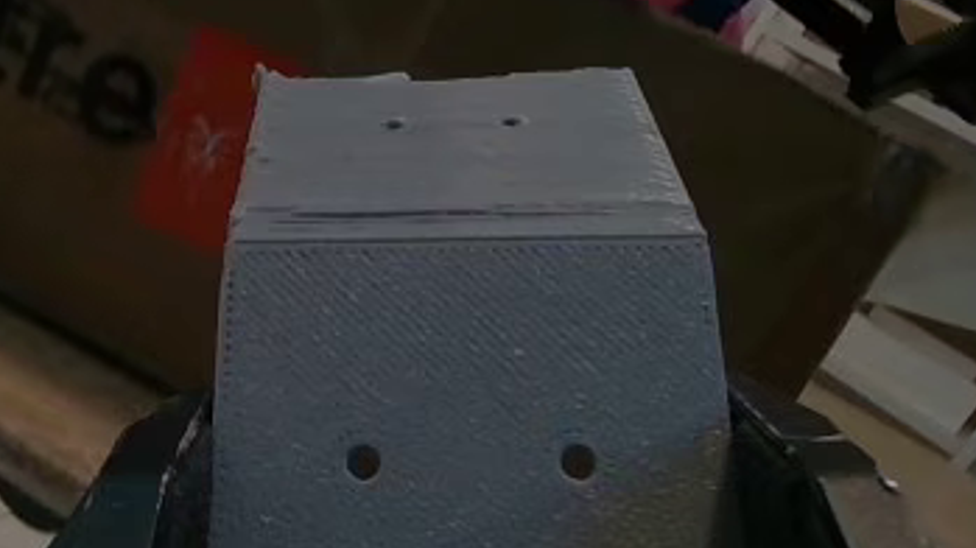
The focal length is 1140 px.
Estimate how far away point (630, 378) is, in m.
0.094
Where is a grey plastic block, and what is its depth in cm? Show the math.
Pixel: (476, 532)
Edge pixels: (216, 406), (725, 406)
Size in the image = 725 - 216 = 509 px
Physical size ≈ 4.2 cm
Distance = focal length * physical size / size in the image = 1140 * 4.2 / 509 = 9.4 cm
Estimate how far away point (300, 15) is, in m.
0.351
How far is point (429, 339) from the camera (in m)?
0.096
